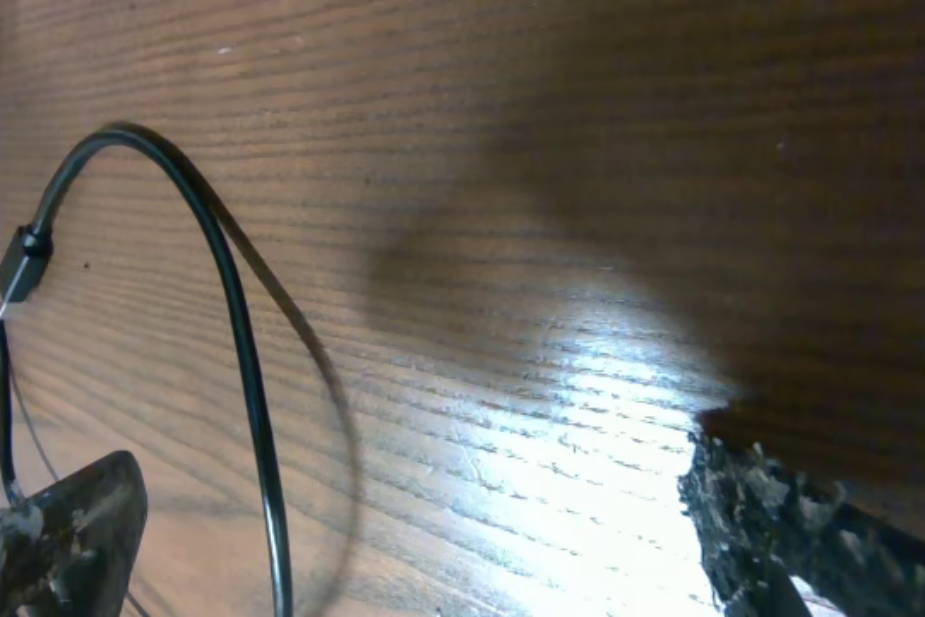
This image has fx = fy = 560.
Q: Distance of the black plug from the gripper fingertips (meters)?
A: Distance is 0.177 m.
